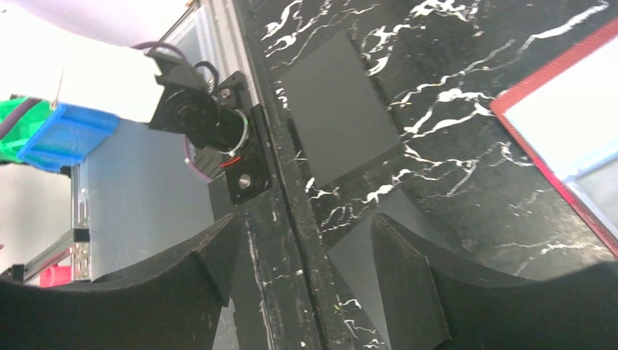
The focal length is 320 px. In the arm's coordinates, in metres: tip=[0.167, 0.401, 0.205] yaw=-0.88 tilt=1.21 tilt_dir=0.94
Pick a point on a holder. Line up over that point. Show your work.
Holder: at (576, 124)
Going straight down, the gripper lands at: (412, 240)
Gap right in the picture ~ 0.137 m
Gap up in the picture ~ 0.080 m
Picture right, in the arm's axes = (cos(yaw), sin(yaw)) = (cos(-0.88), sin(-0.88)) = (0.637, -0.771)
Picture up, in the arm's axes = (-sin(yaw), cos(yaw)) = (0.771, 0.637)
Move = gap right * picture right + gap up * picture up = 0.137 * (0.637, -0.771) + 0.080 * (0.771, 0.637) = (0.149, -0.055) m
New position = tip + move = (0.167, 0.401) + (0.149, -0.055) = (0.316, 0.346) m
Distance to move = sqrt(0.149**2 + (-0.055)**2) = 0.159 m
Lined up to begin with (within 0.02 m)? 0.159 >= 0.02, so no
